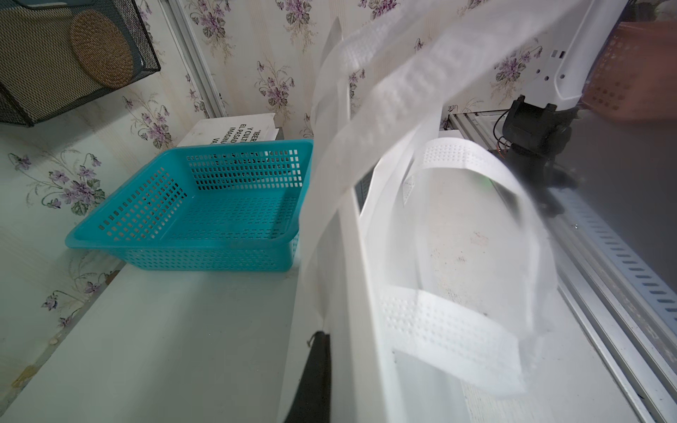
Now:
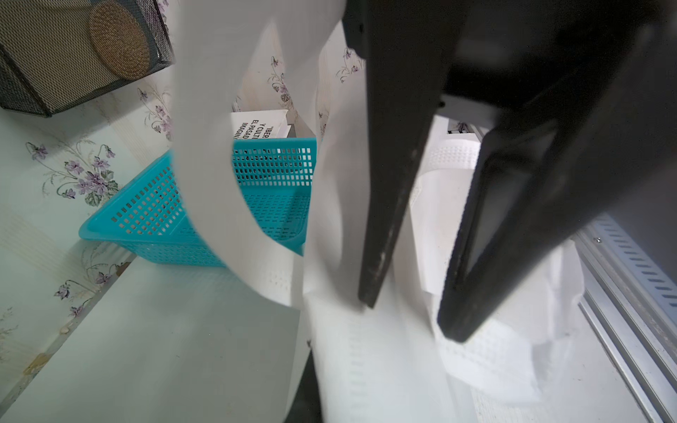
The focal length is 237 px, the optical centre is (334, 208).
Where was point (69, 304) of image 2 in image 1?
[57, 314]
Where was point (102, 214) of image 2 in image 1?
[89, 222]
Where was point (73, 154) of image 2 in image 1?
[58, 163]
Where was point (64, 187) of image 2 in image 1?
[49, 197]
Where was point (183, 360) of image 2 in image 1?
[175, 363]
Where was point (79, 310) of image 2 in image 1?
[67, 320]
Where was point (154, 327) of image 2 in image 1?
[145, 333]
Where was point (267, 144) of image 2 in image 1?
[254, 147]
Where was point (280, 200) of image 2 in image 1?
[270, 202]
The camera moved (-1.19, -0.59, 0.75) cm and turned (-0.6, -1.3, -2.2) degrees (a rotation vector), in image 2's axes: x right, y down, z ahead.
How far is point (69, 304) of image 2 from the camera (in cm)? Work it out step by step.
Match in image 1: (57, 314)
Lens distortion: small
Without the rotation = (57, 314) rotated by (0.6, 1.3, 2.2) degrees = (67, 298)
Parallax in y = 298 − 304 = -6 px, too small to triangulate
Depth ≈ 37.5 cm
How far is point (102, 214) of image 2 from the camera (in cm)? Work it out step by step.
Match in image 1: (89, 222)
Lens distortion: small
Without the rotation = (89, 222) rotated by (0.6, 1.3, 2.2) degrees = (100, 210)
Parallax in y = 210 − 214 = -4 px, too small to triangulate
Depth ≈ 36.4 cm
